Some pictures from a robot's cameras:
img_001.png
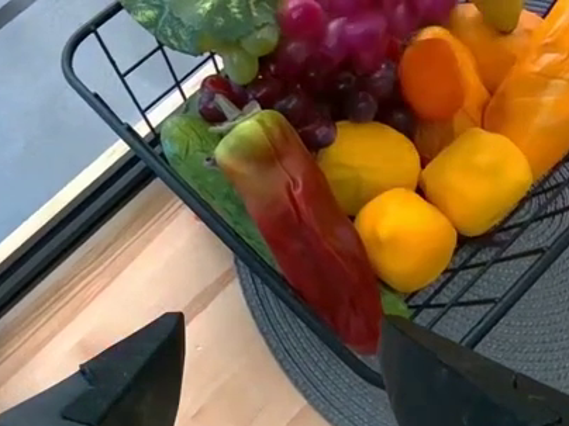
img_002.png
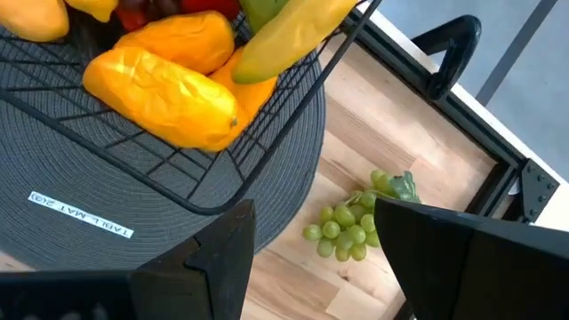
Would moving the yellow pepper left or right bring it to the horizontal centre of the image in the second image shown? Right
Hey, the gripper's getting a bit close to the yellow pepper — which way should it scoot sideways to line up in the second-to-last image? Right
